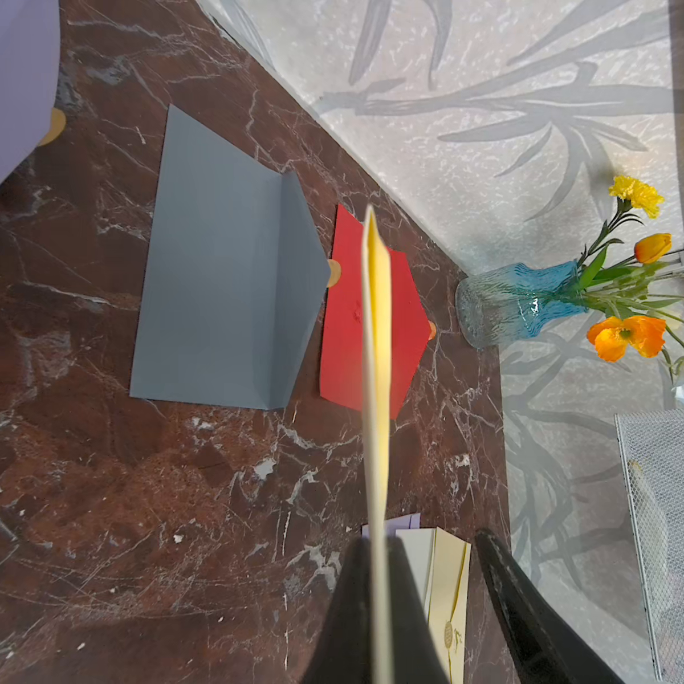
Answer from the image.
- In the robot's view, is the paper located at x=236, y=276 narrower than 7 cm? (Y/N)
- N
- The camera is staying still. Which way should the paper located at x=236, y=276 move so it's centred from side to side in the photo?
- right
